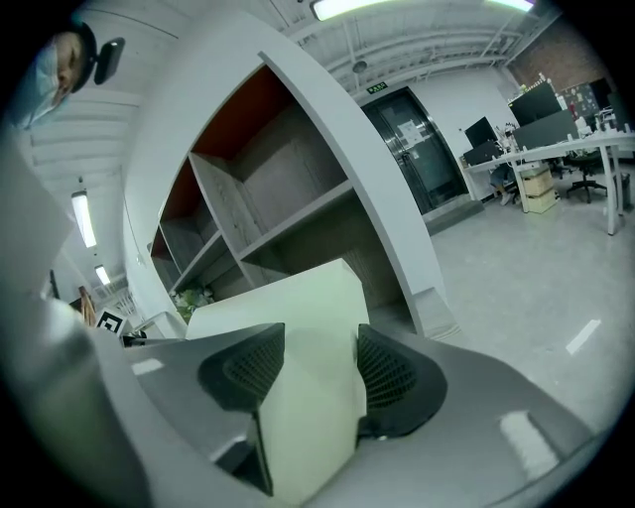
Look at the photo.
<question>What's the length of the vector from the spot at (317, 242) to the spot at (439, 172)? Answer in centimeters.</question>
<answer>328.6 cm</answer>
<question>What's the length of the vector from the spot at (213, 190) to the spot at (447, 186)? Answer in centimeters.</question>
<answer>350.7 cm</answer>
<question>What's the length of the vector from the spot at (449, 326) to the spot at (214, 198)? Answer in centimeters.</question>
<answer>52.3 cm</answer>
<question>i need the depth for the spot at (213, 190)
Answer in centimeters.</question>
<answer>27.8 cm</answer>
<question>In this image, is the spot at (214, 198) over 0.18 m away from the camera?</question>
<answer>yep</answer>
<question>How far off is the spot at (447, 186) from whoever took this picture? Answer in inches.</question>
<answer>87.5 in</answer>
